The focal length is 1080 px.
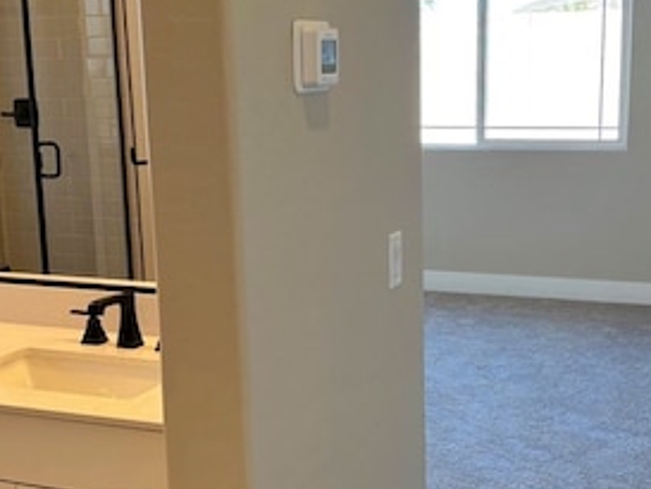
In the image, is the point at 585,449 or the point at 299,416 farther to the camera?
the point at 585,449

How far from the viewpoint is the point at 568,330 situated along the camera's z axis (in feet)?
18.4

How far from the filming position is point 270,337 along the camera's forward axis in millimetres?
1641

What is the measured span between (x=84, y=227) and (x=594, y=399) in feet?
8.47

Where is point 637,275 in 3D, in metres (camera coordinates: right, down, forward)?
(1.76, 0.18, 6.10)

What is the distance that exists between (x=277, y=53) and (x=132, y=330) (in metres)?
1.02

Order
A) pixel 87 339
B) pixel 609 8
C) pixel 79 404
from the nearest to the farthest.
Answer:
pixel 79 404 < pixel 87 339 < pixel 609 8

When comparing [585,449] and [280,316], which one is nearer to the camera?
[280,316]

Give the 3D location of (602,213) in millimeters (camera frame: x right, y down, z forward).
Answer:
(1559, -171, 6115)

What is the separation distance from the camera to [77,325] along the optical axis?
2.65 m

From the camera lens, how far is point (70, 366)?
242 cm

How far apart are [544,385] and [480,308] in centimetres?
142

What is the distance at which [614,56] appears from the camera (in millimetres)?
6014

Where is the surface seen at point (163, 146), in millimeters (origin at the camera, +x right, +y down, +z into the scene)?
(-231, -138, 1545)

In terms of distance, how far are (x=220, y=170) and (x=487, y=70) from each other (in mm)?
5016

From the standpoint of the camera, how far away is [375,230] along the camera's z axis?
6.69 ft

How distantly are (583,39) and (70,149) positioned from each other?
4.05 meters

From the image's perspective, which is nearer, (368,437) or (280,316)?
(280,316)

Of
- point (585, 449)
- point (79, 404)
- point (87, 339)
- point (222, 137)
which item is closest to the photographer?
point (222, 137)

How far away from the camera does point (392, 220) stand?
212cm

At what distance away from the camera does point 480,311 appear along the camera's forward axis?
19.8 ft

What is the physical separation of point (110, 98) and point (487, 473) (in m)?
1.93

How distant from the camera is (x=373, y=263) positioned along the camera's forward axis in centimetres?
204
